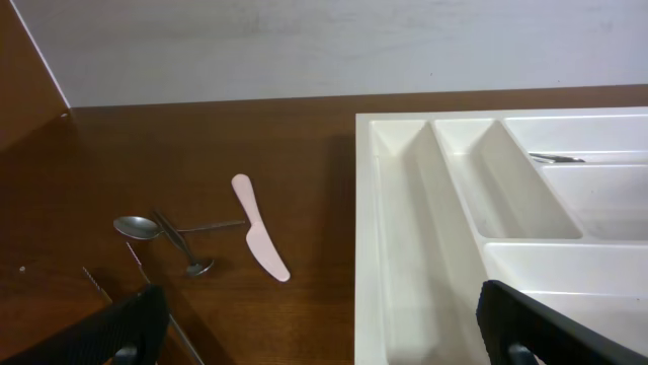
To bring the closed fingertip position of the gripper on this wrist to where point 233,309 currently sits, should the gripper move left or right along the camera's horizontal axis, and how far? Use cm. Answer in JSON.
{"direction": "left", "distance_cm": 7.4}

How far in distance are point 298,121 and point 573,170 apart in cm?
36.7

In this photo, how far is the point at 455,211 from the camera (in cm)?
29.4

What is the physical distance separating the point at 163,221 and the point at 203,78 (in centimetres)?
34.4

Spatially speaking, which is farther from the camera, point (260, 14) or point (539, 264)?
point (260, 14)

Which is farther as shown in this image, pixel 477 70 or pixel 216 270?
pixel 477 70

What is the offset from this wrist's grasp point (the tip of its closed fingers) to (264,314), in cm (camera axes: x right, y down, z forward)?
(-4.8, 7.1, 16.6)

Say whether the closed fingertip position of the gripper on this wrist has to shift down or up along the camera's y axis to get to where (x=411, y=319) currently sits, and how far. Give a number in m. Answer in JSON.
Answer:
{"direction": "down", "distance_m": 0.071}

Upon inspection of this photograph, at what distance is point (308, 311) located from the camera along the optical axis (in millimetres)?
261

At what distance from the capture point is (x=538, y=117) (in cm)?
39.4

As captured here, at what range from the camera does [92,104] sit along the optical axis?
0.643 metres

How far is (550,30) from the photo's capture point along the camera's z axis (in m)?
0.532

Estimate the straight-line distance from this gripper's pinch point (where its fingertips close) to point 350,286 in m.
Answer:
0.192

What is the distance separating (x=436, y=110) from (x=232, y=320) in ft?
1.440

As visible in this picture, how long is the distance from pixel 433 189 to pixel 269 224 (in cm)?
18.1

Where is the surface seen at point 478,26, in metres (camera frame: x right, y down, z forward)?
(0.250, -0.257, 0.535)

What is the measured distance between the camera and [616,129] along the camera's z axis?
39.0cm

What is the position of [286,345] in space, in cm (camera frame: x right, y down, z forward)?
(-2.9, 11.9, 24.1)

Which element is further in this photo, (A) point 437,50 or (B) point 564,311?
(A) point 437,50

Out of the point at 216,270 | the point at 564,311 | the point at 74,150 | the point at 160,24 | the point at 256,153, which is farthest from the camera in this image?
the point at 160,24

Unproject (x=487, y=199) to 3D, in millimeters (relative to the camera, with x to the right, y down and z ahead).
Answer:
(177, 17, 360)

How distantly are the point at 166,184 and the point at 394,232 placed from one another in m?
0.287

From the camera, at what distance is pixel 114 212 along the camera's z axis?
37.6 cm

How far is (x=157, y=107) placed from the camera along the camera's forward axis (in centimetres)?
61.3

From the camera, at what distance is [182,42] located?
57.0 cm

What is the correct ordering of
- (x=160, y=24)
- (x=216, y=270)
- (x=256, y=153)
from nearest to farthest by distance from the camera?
(x=216, y=270) → (x=256, y=153) → (x=160, y=24)

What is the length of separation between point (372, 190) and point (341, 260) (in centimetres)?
7.0
